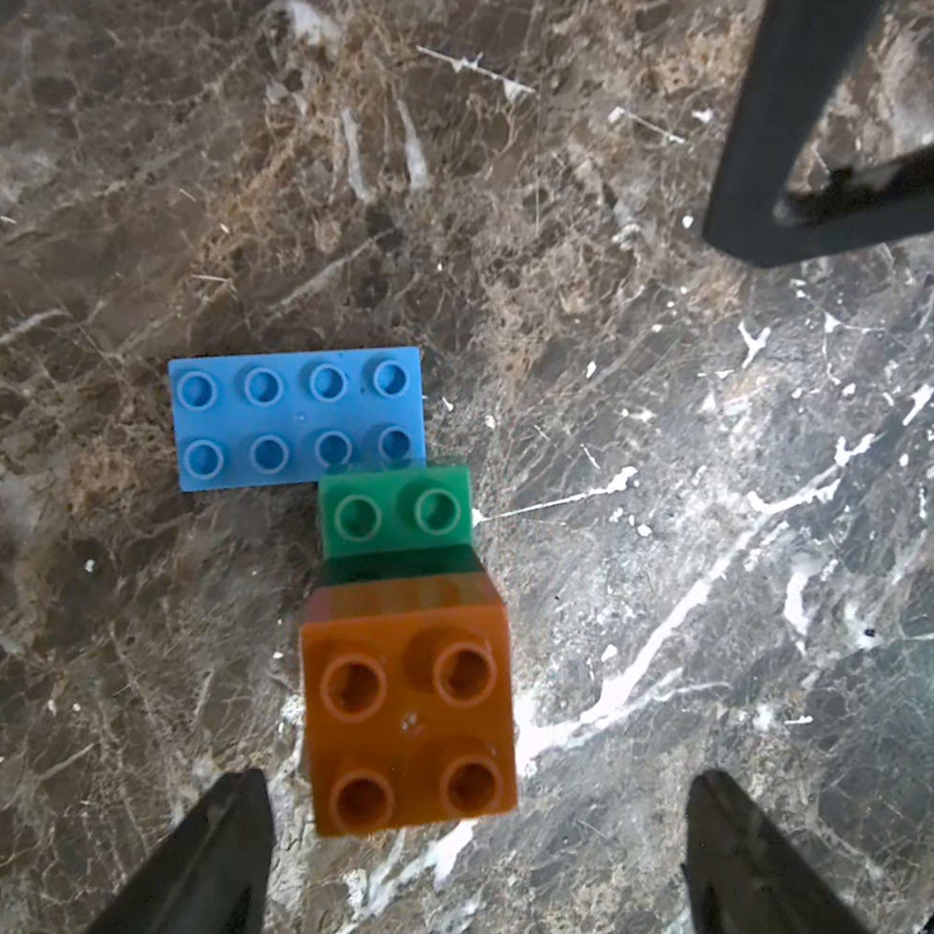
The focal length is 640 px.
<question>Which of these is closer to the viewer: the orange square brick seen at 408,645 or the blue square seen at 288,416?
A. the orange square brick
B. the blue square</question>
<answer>A. the orange square brick</answer>
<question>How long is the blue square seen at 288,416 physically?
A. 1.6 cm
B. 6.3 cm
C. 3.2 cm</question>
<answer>B. 6.3 cm</answer>
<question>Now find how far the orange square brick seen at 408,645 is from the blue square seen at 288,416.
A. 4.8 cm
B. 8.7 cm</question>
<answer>B. 8.7 cm</answer>
